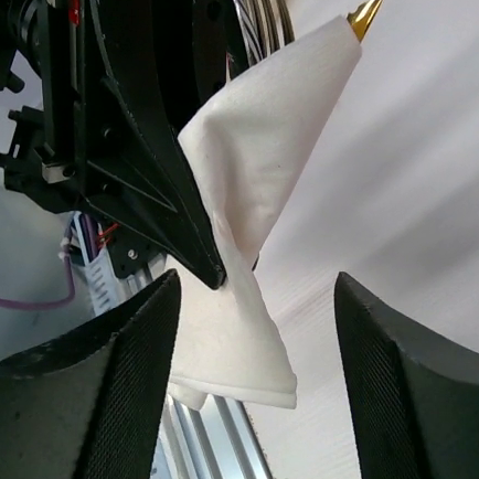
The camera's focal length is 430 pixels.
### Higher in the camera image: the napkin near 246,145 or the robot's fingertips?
the napkin near 246,145

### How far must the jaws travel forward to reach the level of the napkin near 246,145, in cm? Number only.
2.7

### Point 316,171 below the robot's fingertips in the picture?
no

